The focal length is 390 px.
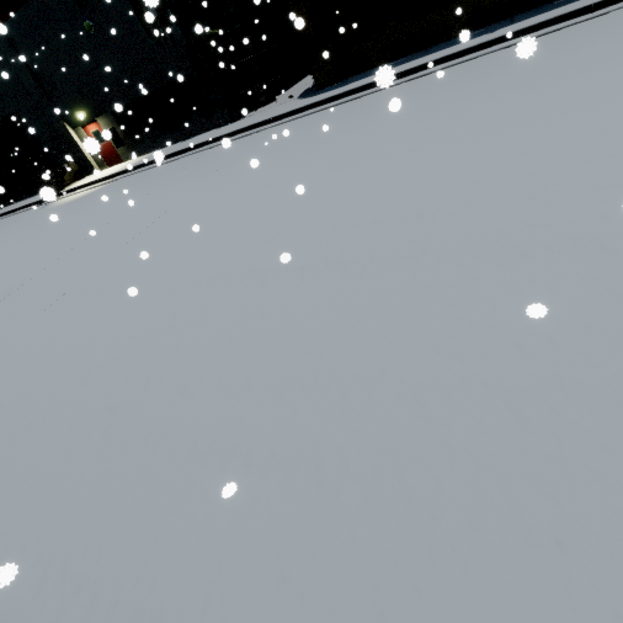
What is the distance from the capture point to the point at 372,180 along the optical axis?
7038mm

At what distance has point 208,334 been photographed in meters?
4.92

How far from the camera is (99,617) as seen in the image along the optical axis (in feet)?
8.35

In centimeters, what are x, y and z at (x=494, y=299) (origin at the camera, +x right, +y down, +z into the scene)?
(164, -10, 356)

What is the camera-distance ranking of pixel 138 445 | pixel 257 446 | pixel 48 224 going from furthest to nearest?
1. pixel 48 224
2. pixel 138 445
3. pixel 257 446

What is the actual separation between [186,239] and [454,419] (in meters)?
6.98

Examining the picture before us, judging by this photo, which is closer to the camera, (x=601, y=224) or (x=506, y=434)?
(x=506, y=434)

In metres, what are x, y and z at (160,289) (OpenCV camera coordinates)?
(-2.55, -0.35, 6.64)

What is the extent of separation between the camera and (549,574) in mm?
1909

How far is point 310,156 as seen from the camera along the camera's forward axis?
9.76 meters

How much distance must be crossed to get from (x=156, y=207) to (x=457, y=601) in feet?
39.5

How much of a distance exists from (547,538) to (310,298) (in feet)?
10.6

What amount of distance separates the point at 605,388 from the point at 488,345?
818 mm

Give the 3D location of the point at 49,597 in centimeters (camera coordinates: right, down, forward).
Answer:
(-193, 211, 280)

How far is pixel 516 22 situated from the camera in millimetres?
11985

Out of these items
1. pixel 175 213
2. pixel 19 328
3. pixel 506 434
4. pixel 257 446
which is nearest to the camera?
pixel 506 434

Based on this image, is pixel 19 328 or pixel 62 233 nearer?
pixel 19 328

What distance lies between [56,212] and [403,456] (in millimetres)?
21702

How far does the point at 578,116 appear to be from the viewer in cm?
601

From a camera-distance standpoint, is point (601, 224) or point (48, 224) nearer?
point (601, 224)

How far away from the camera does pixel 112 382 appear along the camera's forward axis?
4844 millimetres

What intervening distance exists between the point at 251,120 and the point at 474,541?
17.7 meters

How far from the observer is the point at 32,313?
8.25 meters
